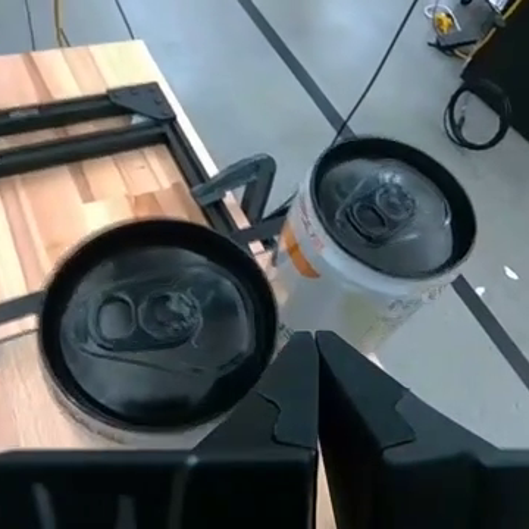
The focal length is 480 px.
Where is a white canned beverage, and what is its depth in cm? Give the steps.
Pixel: (381, 227)
Endpoints: (287, 219), (456, 275)
Size in pixels = √((456 - 287)² + (275 - 219)²) = 178 px
True size ≈ 5.3 cm
Depth = focal length × true size / size in pixels = 480 × 5.3 / 178 = 14.3 cm
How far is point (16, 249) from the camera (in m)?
0.43
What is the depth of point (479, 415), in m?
1.36
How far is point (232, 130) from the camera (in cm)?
175.1
